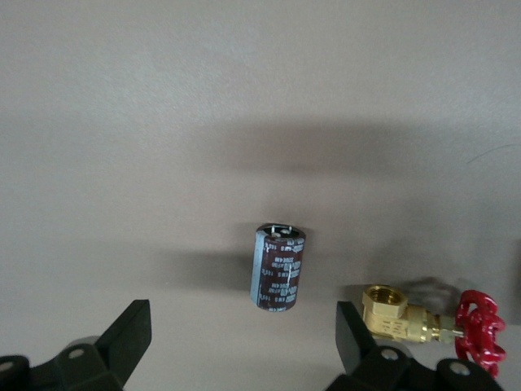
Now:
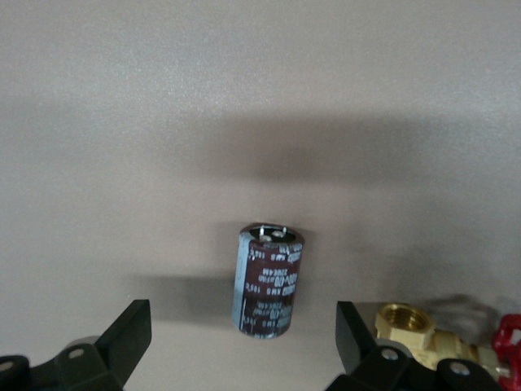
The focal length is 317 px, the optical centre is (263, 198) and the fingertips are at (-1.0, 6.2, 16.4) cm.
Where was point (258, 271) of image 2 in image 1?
[271, 259]
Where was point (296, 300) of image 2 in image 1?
[300, 280]
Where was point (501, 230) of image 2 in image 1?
[458, 226]
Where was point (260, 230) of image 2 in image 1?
[271, 229]
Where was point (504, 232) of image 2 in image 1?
[460, 227]
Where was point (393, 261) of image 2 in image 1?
[376, 251]
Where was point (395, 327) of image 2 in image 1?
[376, 301]
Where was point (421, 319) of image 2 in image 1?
[397, 296]
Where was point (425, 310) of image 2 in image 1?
[401, 290]
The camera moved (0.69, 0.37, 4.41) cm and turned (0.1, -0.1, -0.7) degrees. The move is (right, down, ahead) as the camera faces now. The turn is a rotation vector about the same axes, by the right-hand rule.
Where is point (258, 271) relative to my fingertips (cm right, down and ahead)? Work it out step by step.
Match in image 1: (271, 259)
Lens distortion: small
Corrected for the turn = (271, 259) rotated by (-0.1, 0.1, 0.7) degrees = (271, 260)
Parallax in x = 271 - 258 = 13 px
Pixels from centre = 271 - 263 = 8 px
Depth = (focal length * move right - pixels from centre * move ahead) / parallax = (317 * 0.69 - 8 * 4.41) / 13 = (218.73 - 35.28) / 13 = 183.45 / 13 = 14.1 cm
Right of the camera = (x - centre x) * depth / focal length = (258 - 263) * 14.1 / 317 = -0.2 cm
Down from the camera = (y - centre y) * depth / focal length = (271 - 198) * 14.1 / 317 = 3.2 cm
From the fingertips = (right, down, depth) - fingertips = (-0.2, 3.2, 14.1) - (-1.0, 6.2, 16.4) = (0.8, -3.0, -2.3) cm
Between the fingers? no
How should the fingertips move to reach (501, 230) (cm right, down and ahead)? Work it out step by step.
Match in image 1: (458, 226)
Lens distortion: small
Corrected for the turn = (458, 226) rotated by (-0.1, 0.1, 0.7) degrees = (458, 229)
Parallax in x = 458 - 501 = -43 px
Pixels from centre = 458 - 263 = 195 px
Depth = (focal length * move right - pixels from centre * move ahead) / parallax = (317 * 0.69 - 195 * 4.41) / (-43) = (218.73 - 859.95) / (-43) = -641.22 / (-43) = 14.9 cm
Right of the camera = (x - centre x) * depth / focal length = (501 - 263) * 14.9 / 317 = 11.2 cm
Down from the camera = (y - centre y) * depth / focal length = (230 - 198) * 14.9 / 317 = 1.5 cm
From the fingertips = (right, down, depth) - fingertips = (11.2, 1.5, 14.9) - (-1.0, 6.2, 16.4) = (12.2, -4.7, -1.5) cm
Between the fingers? no
